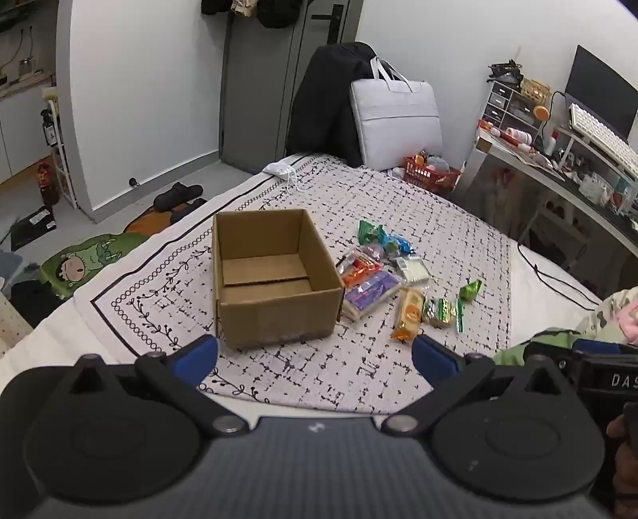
How far back from the lens is the point at <458, 302> (cm)?
49.4
Which one's nearer, the point at <204, 41> or the point at <481, 289>?
point at <481, 289>
Please tell me the depth of the point at <257, 341> as seen from the camera. In cm, please.
38.2
Tell me which of the point at <373, 193> and the point at <202, 345> is more distant from the lens.
point at <373, 193>
